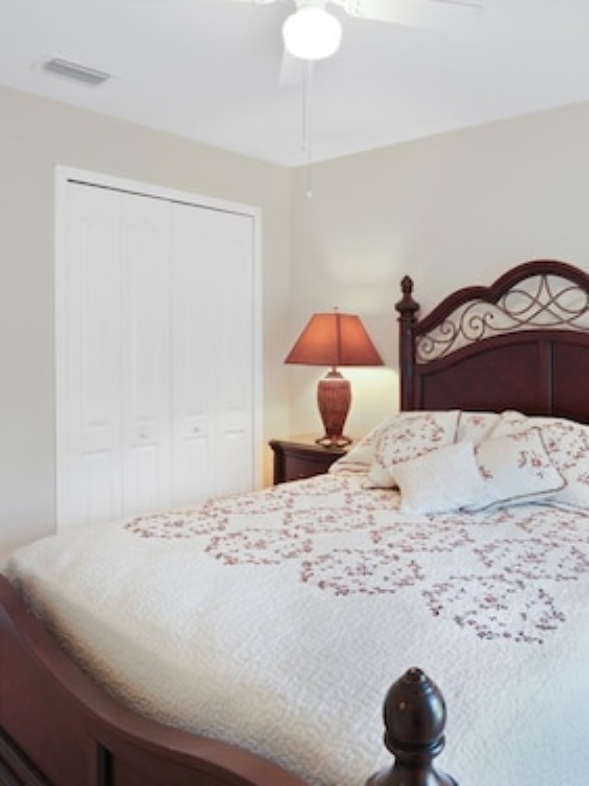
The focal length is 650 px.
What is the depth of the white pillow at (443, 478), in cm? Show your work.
Opposite edges: (399, 492), (479, 469)
Physical size ≈ 30.0 cm
Size in the image = √((479 - 399)² + (492 - 469)²) = 83 px
Distance = focal length · physical size / size in the image = 650 · 30.0 / 83 = 234.9 cm
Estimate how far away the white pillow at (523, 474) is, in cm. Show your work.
Opposite edges: (471, 506), (564, 486)
Physical size ≈ 34.8 cm
Size in the image = √((564 - 471)² + (506 - 486)²) = 95 px
Distance = focal length · physical size / size in the image = 650 · 34.8 / 95 = 238.1 cm
